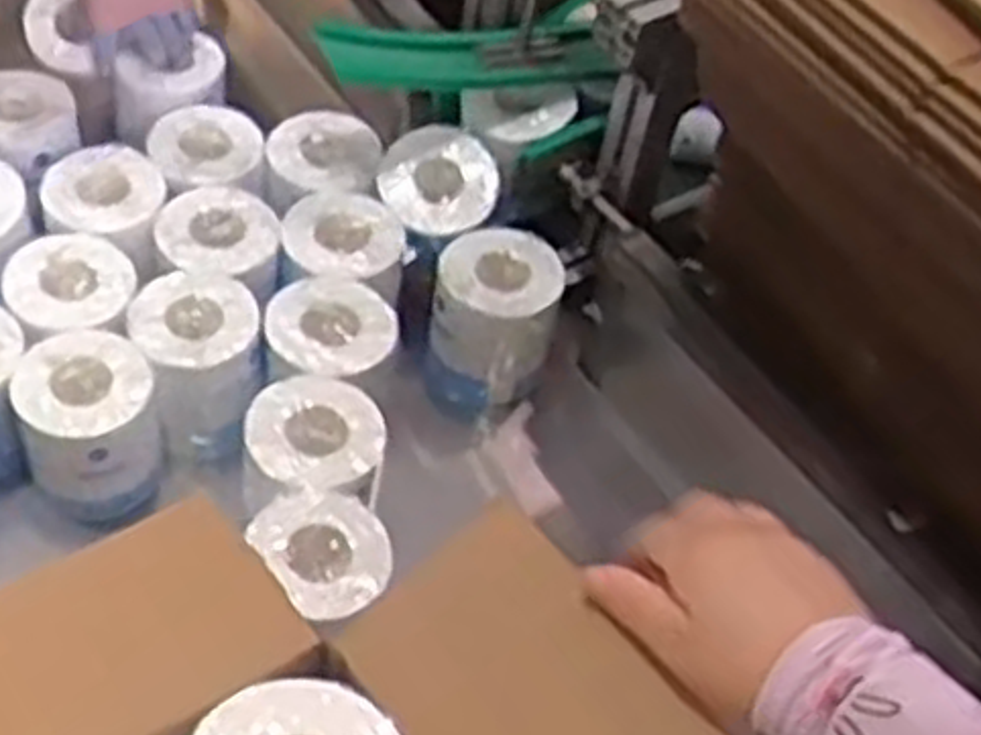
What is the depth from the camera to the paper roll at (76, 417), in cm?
103.0
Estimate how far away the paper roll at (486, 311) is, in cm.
116.6
